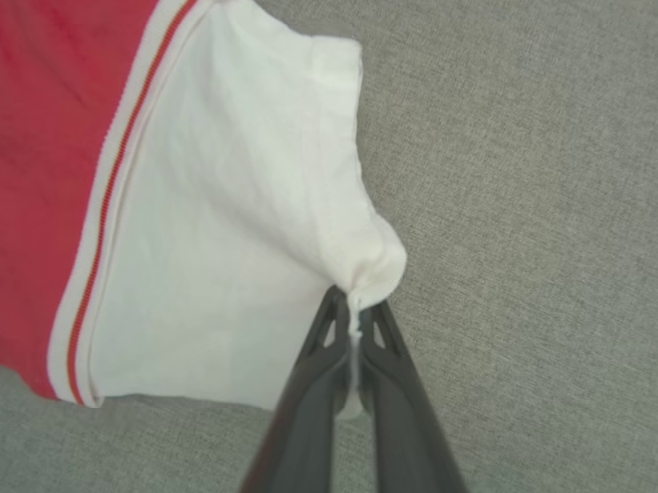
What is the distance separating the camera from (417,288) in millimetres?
165

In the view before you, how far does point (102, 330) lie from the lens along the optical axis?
15.4 cm

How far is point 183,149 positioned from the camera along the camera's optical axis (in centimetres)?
14.6

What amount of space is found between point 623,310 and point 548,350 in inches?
1.52

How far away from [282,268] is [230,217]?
2.6 cm

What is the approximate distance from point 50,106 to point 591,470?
0.269 m

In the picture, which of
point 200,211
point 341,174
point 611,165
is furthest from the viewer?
point 611,165

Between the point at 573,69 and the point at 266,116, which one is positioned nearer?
the point at 266,116

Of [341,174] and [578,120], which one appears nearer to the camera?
[341,174]

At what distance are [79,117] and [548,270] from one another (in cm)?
20.7

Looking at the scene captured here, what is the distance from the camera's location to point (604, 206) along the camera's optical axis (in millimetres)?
173

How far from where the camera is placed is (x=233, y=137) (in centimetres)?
13.3

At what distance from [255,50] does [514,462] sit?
0.187 metres

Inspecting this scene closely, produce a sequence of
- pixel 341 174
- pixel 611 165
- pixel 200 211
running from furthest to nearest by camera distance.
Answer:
1. pixel 611 165
2. pixel 200 211
3. pixel 341 174

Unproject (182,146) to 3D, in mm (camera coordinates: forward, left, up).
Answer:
(147, 54, 37)

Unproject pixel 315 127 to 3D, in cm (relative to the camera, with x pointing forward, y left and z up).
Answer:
(13.1, 0.4, 3.9)

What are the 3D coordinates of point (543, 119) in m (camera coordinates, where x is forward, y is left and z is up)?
(0.181, -0.099, 0.059)

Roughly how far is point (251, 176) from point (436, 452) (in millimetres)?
98

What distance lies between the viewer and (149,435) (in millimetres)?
160

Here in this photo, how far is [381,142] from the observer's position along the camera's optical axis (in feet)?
0.578

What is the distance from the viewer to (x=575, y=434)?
0.156 m

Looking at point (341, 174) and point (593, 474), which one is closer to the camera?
point (341, 174)

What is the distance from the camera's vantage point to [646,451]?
155 mm
